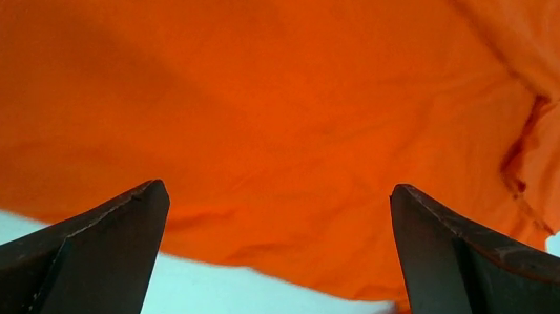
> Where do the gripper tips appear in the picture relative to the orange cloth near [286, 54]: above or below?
below
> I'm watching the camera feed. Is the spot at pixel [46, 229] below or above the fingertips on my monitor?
below
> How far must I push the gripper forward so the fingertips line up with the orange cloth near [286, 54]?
0.102 m
